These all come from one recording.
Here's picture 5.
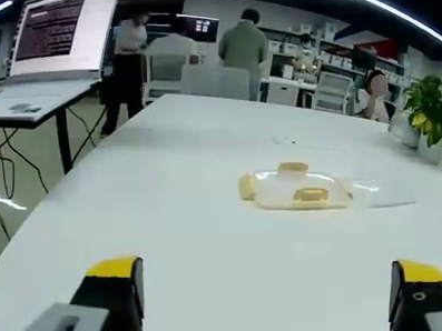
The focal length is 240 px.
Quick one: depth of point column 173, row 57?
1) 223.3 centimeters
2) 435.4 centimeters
1
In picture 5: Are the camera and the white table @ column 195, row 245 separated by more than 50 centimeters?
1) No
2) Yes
1
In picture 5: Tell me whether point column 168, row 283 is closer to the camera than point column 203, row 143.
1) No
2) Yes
2
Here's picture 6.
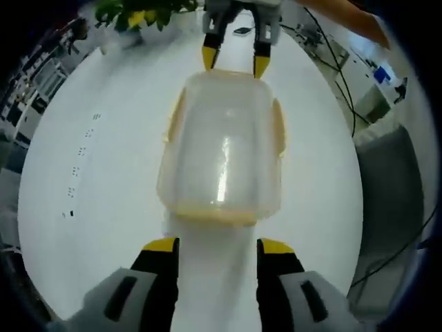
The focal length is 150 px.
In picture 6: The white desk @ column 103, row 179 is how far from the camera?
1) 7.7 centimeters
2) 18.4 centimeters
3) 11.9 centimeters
2
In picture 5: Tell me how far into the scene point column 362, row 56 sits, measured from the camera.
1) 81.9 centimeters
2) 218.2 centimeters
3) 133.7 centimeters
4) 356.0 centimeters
4
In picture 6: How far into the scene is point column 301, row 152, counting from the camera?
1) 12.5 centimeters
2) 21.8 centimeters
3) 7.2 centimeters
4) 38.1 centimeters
2
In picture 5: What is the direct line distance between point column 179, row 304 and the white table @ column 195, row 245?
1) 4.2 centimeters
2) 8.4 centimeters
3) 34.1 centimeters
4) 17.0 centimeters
2
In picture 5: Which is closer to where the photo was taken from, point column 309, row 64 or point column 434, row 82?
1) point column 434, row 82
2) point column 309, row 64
1
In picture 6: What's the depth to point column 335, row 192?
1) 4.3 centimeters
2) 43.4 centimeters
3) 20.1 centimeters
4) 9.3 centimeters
3
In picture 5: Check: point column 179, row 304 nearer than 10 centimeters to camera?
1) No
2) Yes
1
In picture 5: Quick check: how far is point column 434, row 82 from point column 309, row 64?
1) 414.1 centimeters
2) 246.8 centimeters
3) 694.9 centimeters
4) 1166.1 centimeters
1
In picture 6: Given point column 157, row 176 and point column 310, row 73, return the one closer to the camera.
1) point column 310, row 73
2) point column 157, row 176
2
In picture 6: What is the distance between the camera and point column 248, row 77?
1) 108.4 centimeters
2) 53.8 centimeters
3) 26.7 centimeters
3
